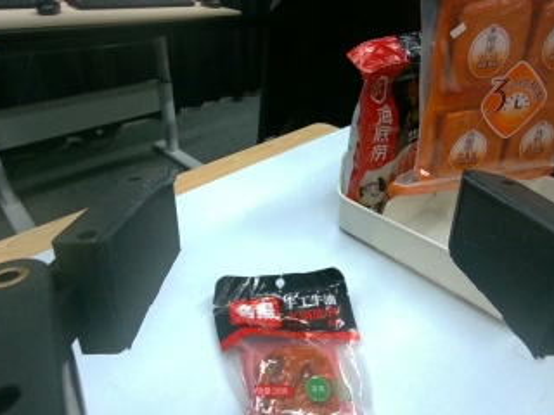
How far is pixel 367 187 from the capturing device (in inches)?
15.56

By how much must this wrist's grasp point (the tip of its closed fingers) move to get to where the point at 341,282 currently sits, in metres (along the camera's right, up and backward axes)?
(0.049, -0.071, -0.223)

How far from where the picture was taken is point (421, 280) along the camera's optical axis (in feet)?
1.215

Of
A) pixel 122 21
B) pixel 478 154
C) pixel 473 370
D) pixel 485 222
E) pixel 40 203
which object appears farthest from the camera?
pixel 40 203

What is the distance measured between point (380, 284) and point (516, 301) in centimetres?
29.3

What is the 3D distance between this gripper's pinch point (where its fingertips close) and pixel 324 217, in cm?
35.5

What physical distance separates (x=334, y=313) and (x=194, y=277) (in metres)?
0.139

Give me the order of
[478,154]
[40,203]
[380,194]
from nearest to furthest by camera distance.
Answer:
[478,154] < [380,194] < [40,203]

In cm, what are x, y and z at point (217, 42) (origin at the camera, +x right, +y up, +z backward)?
(-38.4, 107.3, -244.9)

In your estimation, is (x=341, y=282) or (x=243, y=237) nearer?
(x=341, y=282)

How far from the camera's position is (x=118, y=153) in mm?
2010

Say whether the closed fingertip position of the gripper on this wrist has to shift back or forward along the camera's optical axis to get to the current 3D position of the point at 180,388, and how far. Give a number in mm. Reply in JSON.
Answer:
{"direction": "forward", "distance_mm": 164}

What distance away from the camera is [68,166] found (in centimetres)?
187.3

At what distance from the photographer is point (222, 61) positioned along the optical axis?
2541mm

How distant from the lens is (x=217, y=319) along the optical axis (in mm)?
313

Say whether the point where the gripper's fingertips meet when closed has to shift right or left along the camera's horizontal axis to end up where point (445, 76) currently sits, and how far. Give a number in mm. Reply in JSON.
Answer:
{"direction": "right", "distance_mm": 124}

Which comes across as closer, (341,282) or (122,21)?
(341,282)

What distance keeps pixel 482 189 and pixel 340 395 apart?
212 mm

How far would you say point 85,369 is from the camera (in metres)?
0.281

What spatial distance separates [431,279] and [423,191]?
0.088 m

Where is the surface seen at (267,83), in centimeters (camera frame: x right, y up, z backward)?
(-3.7, 51.7, -157.2)

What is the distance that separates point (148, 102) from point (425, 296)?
69.00 inches

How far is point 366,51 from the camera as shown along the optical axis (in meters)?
0.333

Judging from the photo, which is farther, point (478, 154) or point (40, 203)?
point (40, 203)

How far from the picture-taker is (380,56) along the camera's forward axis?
1.079 ft

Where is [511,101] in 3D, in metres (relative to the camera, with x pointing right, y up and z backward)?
(0.192, 0.087, -0.299)

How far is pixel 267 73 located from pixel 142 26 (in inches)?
21.85
